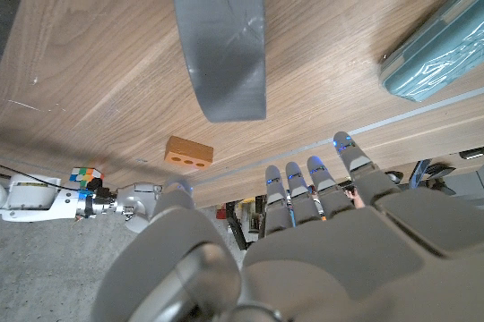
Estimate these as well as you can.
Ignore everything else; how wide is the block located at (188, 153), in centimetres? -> 5.9 centimetres.
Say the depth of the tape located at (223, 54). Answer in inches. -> 4.9 inches.
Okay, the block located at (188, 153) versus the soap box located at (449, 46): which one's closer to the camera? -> The soap box.
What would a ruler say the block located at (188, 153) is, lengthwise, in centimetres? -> 10.3 centimetres.
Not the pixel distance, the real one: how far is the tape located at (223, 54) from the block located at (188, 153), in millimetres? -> 353 millimetres.
